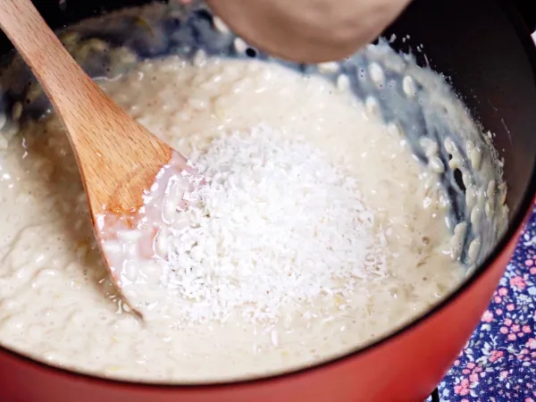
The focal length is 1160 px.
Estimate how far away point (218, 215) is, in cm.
42.1
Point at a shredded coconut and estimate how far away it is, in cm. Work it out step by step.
Location: (268, 229)
Edges: (166, 254), (370, 211)
Size in the image = sqrt((370 - 166)^2 + (254 - 211)^2) = 208 px
Physical size: about 7.6 cm
Distance = focal length * physical size / size in the image = 1160 * 7.6 / 208 = 42.4 cm
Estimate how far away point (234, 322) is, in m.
0.412
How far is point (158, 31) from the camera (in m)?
0.495
